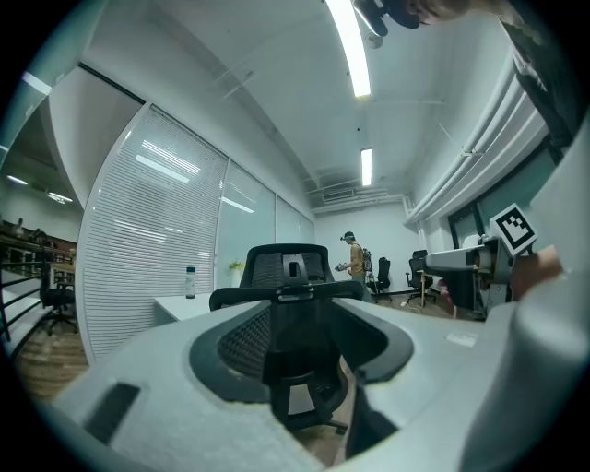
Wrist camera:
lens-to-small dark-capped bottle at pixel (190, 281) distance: 88cm.
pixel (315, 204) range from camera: 423cm.
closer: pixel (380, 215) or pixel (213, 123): Pixel (213, 123).
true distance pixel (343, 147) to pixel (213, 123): 235cm.
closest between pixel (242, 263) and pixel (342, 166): Pixel (242, 263).
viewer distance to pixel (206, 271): 114cm.
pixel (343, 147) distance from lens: 249cm.
